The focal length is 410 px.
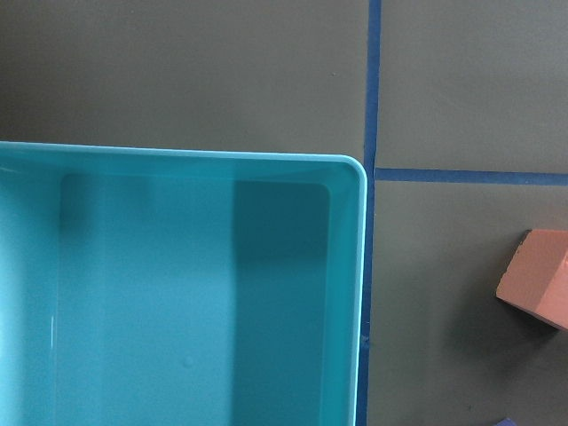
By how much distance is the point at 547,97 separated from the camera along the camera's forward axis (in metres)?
0.33

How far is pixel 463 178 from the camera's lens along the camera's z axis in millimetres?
334

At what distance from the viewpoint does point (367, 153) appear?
33.4cm

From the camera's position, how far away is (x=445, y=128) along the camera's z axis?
333mm

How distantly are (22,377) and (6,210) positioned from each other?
5.18 inches

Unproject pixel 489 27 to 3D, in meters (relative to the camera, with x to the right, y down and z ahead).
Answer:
(0.164, -0.151, 0.330)

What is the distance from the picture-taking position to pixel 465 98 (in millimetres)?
332

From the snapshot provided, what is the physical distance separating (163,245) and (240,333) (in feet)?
0.31

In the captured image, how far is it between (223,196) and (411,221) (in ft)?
0.51

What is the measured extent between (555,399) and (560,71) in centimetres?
26.8

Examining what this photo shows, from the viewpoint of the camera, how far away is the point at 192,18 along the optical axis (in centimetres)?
33.4

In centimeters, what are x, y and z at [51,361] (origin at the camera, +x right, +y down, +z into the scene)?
(-19.2, 12.1, 33.9)

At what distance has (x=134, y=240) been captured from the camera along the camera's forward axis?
337mm

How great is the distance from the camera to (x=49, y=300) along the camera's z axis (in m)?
0.34

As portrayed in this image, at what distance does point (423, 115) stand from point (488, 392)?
0.764 ft

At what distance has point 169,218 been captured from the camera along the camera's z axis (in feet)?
1.10

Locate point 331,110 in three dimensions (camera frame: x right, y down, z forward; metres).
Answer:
(0.038, -0.085, 0.334)
